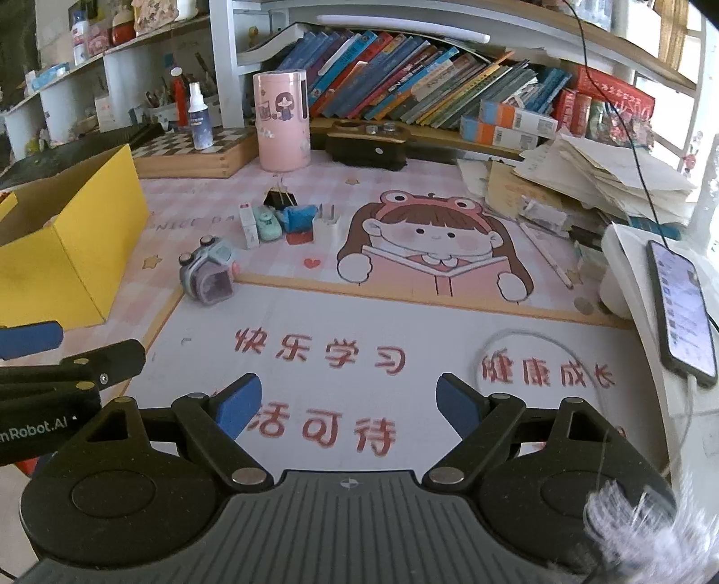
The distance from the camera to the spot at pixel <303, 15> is 60.0 centimetres.
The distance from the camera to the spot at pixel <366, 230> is 38.0 centimetres.
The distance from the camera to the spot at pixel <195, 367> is 24.3 centimetres.
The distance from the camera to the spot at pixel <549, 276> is 32.6 centimetres.
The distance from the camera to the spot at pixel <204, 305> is 29.2 centimetres.
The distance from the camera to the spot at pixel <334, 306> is 29.2 centimetres.
